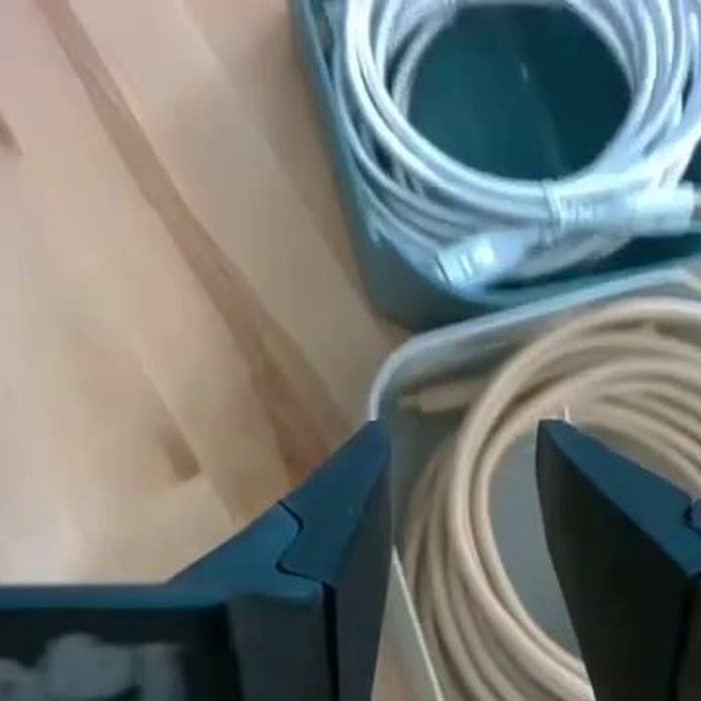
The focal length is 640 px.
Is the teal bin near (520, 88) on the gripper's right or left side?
right

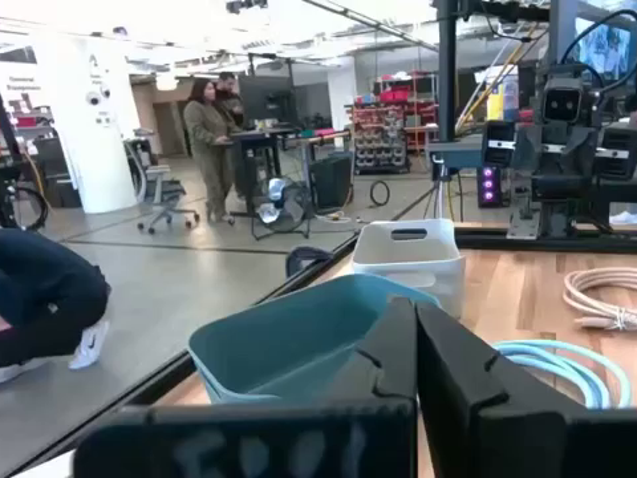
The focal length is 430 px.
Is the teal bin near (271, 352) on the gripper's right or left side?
left

